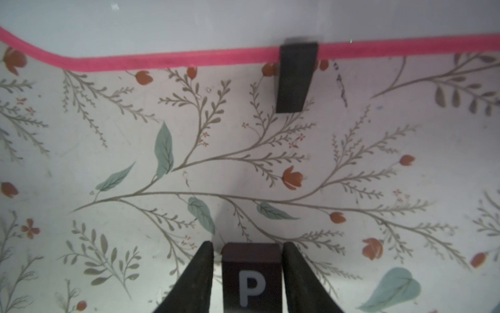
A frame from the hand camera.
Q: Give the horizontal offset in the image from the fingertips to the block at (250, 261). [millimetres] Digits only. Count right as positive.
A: 1
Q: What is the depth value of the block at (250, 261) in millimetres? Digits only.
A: 84
